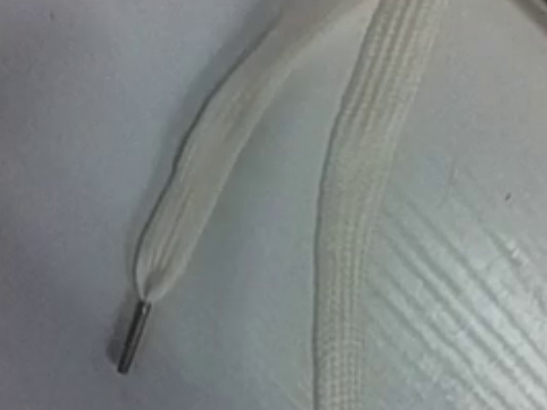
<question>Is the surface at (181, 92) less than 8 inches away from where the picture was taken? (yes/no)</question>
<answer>yes</answer>
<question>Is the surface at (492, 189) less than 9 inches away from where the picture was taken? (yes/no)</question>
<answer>yes</answer>
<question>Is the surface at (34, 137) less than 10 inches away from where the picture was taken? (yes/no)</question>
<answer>yes</answer>
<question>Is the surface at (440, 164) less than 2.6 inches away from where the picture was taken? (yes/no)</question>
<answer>no</answer>
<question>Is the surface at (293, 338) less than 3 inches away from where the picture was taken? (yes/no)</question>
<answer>no</answer>
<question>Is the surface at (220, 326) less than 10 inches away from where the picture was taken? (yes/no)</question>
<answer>yes</answer>
